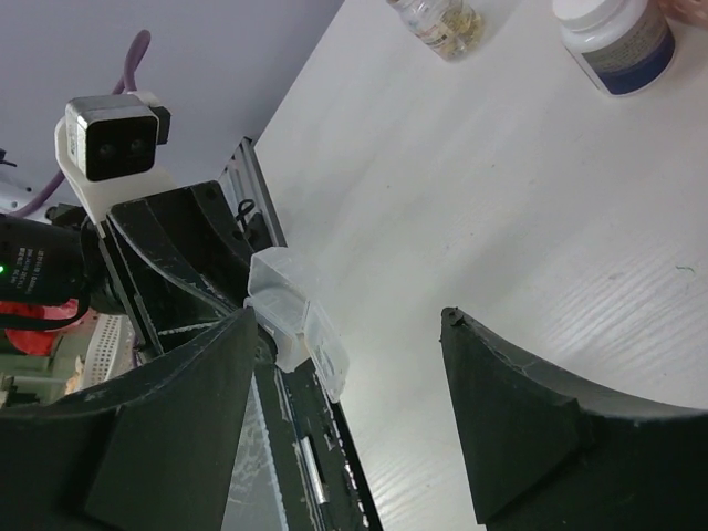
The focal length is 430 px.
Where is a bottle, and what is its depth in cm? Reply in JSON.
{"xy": [446, 24], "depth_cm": 40.1}
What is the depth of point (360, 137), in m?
0.533
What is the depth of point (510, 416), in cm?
8.5
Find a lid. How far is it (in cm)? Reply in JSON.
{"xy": [579, 16], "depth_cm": 24.8}
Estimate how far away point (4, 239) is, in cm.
25.7
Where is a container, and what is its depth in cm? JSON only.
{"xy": [621, 41], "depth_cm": 25.6}
